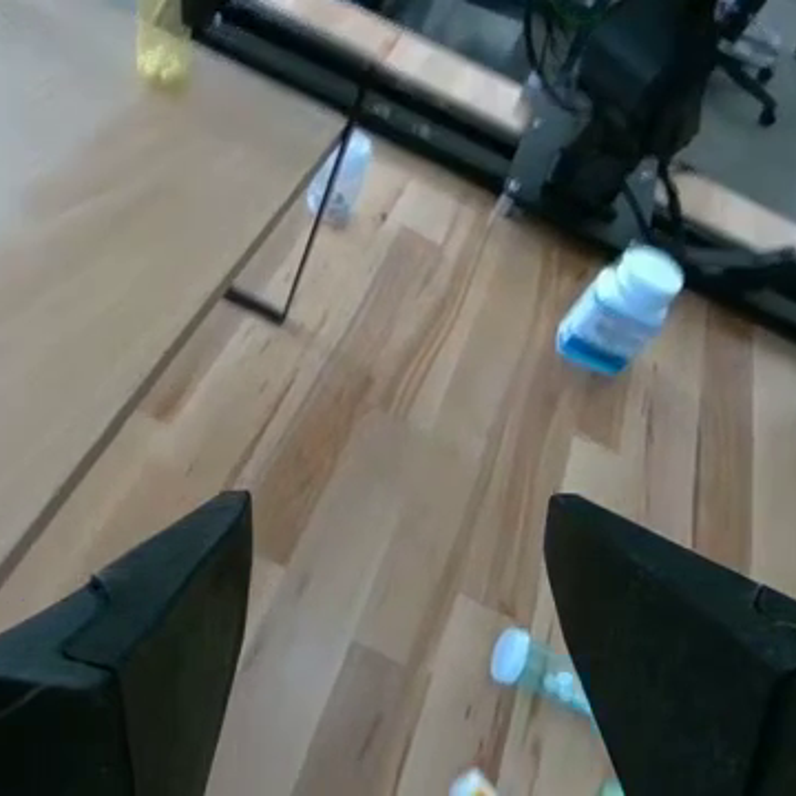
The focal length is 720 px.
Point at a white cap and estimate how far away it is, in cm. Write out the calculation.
Pixel: (511, 644)
Edges: (500, 684), (518, 629)
Size in pixels = √((518 - 500)² + (684 - 629)²) = 58 px
Actual size ≈ 2.9 cm
Distance from the camera = focal length × actual size / size in pixels = 720 × 2.9 / 58 = 36.0 cm
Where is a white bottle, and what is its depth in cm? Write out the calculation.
Pixel: (611, 323)
Edges: (577, 363), (669, 255)
Size in pixels = √((669 - 577)² + (363 - 255)²) = 142 px
Actual size ≈ 9.2 cm
Distance from the camera = focal length × actual size / size in pixels = 720 × 9.2 / 142 = 46.6 cm
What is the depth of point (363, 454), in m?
0.417
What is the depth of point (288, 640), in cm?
34.5
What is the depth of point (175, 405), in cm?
40.1
